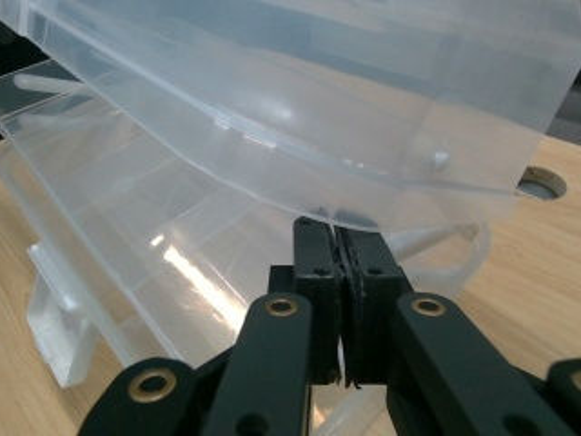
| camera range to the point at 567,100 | 148.2 centimetres. |
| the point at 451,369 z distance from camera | 6.0 centimetres. |
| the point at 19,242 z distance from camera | 37.5 centimetres. |
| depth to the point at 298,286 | 8.4 centimetres. |
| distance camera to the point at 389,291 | 8.3 centimetres. |
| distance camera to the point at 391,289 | 8.3 centimetres. |
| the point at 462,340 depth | 6.7 centimetres. |
